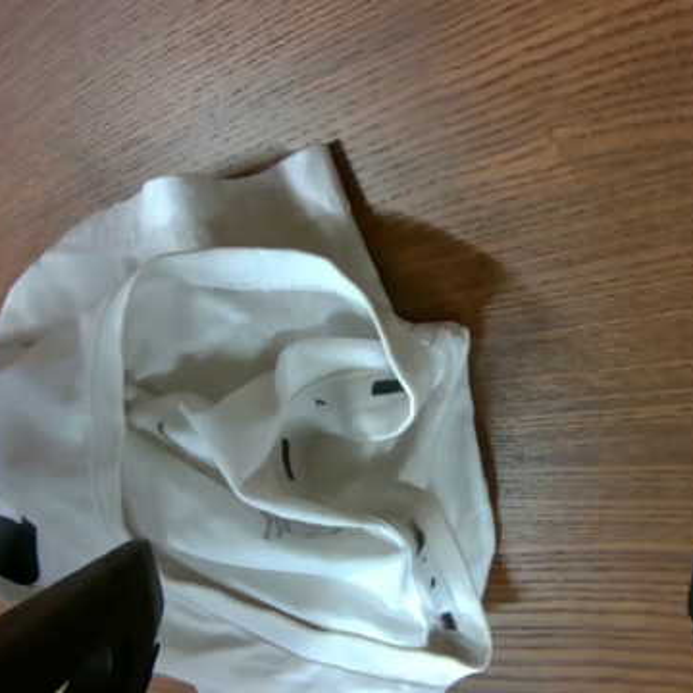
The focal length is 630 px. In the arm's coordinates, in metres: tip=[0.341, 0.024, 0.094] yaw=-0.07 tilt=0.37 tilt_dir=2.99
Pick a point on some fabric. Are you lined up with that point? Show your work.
Fabric: at (203, 405)
Going straight down, the gripper lands at: (571, 333)
Error right in the image ≈ -0.095 m
Error up in the image ≈ -0.017 m
Image right, in the arm's axes = (cos(yaw), sin(yaw)) = (cos(-0.07), sin(-0.07)) = (0.998, -0.070)
Image up, in the arm's axes = (-sin(yaw), cos(yaw)) = (0.070, 0.998)
Move = error right · image right + error up · image up = -0.095 · (0.998, -0.070) + (-0.017) · (0.070, 0.998) = (-0.096, -0.010) m
Goal = tip + move = (0.341, 0.024) + (-0.096, -0.010) = (0.245, 0.014) m
Length of the move = √((-0.096)² + (-0.010)²) = 0.097 m
Lined up (within 0.02 m)? 0.097 ≥ 0.02, so no
